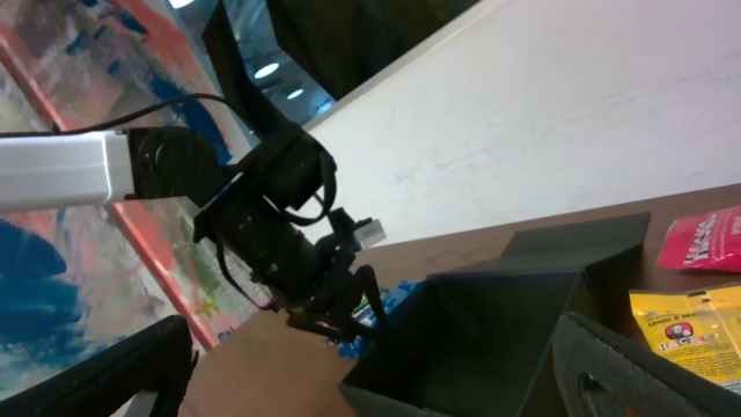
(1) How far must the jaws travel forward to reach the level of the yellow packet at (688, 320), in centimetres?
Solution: 16.1 cm
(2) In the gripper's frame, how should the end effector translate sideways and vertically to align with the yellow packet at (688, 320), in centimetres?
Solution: 25.3 cm to the right, then 13.3 cm down
